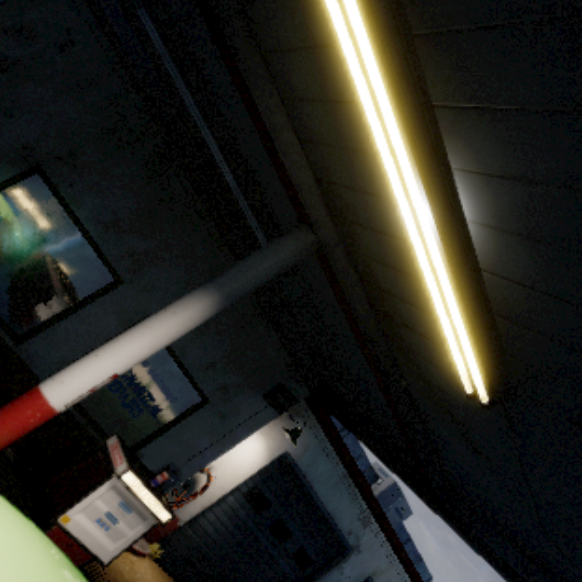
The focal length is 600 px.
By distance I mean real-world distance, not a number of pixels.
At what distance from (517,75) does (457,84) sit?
41 cm

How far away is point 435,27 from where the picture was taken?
2.80m

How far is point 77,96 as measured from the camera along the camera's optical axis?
26.4ft

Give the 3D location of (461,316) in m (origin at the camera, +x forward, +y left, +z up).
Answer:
(3.81, -1.13, -0.17)

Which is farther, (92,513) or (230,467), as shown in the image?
(230,467)

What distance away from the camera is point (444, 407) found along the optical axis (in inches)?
215

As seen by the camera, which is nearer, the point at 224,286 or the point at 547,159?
the point at 547,159

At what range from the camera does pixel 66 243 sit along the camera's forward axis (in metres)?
8.43

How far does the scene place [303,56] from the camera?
418 centimetres

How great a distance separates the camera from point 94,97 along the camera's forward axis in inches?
320

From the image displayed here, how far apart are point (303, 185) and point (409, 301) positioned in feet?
4.28

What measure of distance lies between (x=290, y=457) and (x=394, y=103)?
381 inches

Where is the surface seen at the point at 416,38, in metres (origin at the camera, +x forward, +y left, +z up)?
(2.97, -0.62, 1.17)

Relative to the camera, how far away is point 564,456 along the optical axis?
3795 millimetres

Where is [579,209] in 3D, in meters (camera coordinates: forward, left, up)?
(2.51, -1.26, 0.35)

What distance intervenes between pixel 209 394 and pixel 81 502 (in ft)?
15.7

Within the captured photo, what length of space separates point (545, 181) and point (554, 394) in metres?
1.51

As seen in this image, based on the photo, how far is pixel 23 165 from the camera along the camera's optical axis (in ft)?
26.3

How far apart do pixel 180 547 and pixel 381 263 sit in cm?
885

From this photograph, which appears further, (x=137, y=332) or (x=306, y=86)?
(x=137, y=332)

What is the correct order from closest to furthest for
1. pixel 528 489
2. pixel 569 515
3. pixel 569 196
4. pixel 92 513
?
1. pixel 569 196
2. pixel 569 515
3. pixel 528 489
4. pixel 92 513

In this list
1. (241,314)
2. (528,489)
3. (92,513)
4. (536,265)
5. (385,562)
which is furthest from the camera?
(385,562)

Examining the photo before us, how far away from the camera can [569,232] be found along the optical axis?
2636 millimetres
